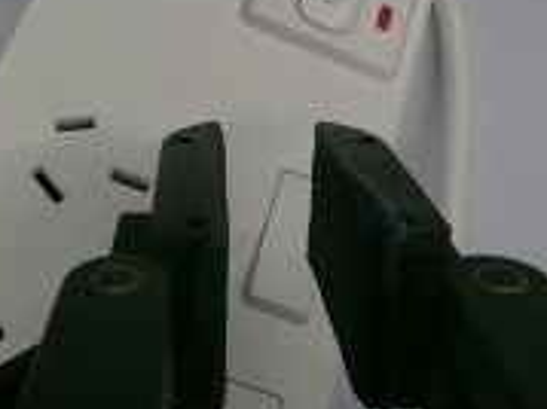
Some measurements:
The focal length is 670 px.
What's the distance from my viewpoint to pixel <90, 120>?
~13.2 cm.
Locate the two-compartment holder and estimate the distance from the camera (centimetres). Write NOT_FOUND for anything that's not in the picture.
NOT_FOUND
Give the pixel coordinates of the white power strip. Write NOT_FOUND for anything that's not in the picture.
<187, 96>
